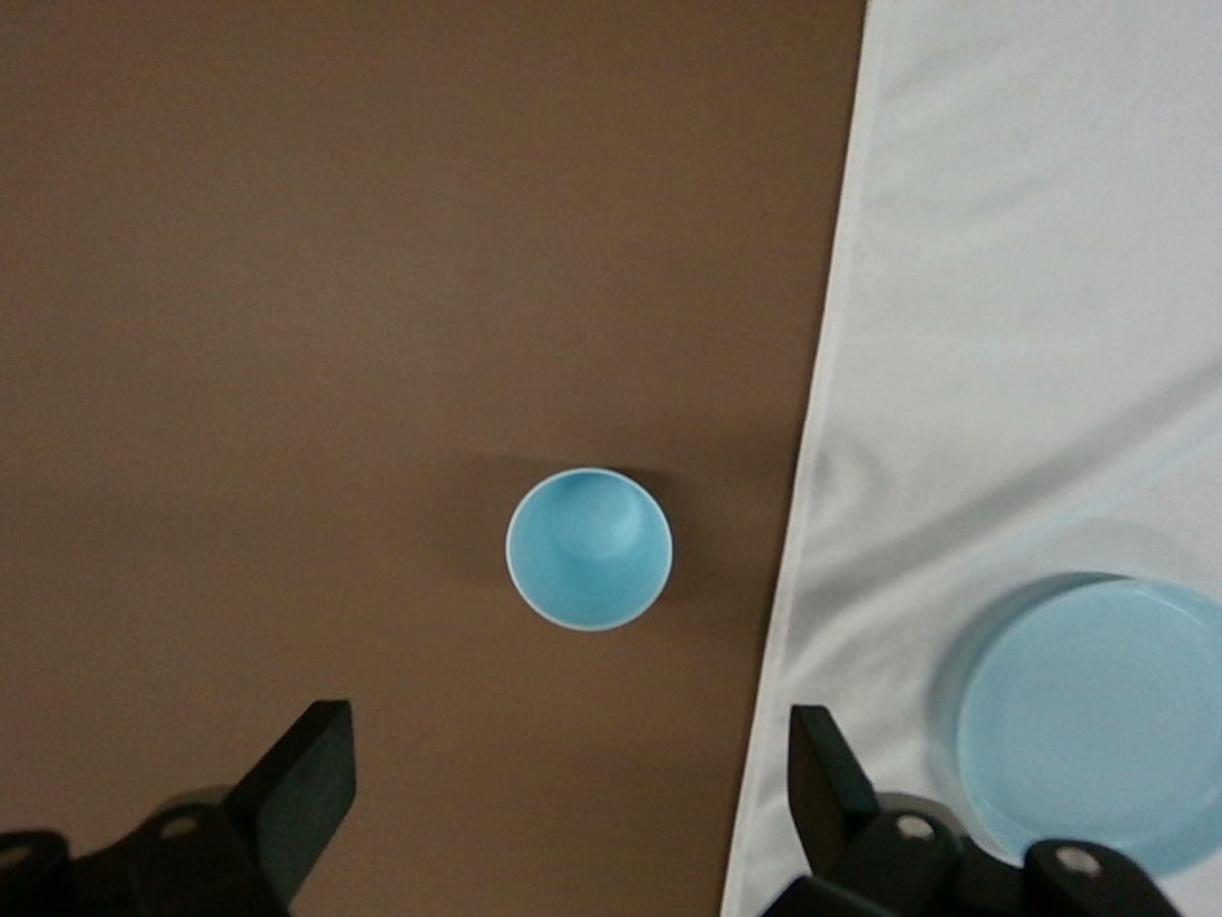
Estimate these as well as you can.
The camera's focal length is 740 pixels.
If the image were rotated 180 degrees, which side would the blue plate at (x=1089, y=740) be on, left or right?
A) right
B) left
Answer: B
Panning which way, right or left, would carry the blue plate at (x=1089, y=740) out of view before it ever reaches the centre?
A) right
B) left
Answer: B
